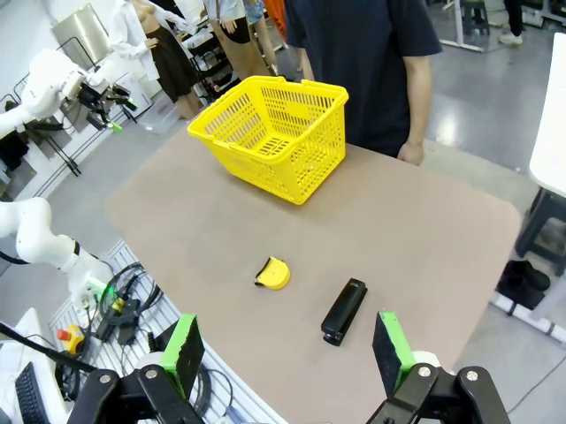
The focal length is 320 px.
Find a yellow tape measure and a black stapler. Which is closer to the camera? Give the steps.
Yellow tape measure: at (272, 273), depth: about 62.4 cm
Black stapler: at (344, 311), depth: about 51.3 cm
Comparison: 51.3 < 62.4
Answer: black stapler
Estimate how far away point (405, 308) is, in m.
0.517
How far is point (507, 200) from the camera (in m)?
1.532
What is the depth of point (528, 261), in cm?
113.3
